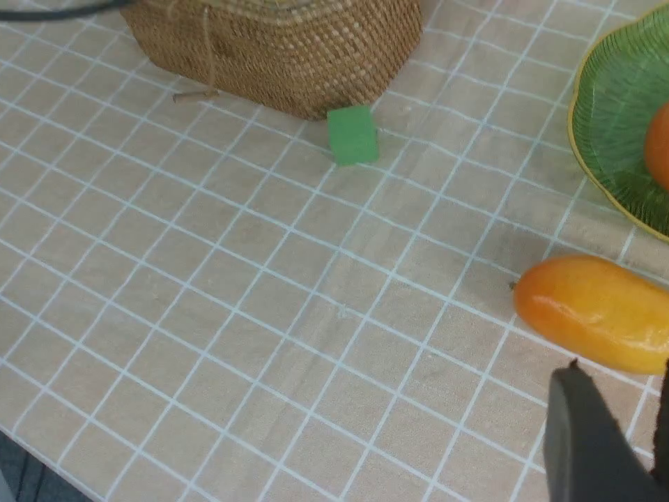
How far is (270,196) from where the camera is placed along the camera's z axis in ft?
1.80

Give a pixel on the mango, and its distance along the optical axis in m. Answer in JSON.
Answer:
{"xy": [608, 321], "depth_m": 0.382}

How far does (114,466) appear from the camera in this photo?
46.1 centimetres

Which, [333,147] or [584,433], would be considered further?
[333,147]

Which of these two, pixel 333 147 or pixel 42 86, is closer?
pixel 333 147

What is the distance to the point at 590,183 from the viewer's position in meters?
0.49

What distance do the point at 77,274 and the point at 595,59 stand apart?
1.515 ft

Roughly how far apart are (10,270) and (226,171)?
20.1cm

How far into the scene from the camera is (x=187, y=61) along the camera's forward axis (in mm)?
591

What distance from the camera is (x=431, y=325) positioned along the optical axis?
46.2 cm

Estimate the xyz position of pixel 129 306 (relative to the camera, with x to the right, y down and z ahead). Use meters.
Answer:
(-0.164, 0.045, 0.522)

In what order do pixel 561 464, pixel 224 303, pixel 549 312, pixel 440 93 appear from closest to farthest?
pixel 561 464 < pixel 549 312 < pixel 224 303 < pixel 440 93

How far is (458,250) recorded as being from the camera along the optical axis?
486mm

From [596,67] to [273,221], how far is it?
29.3cm

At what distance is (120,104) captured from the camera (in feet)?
2.08

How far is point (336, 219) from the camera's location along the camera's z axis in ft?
1.71

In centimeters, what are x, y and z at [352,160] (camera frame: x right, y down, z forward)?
(1.6, -7.7, 54.0)

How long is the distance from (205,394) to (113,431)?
0.233ft
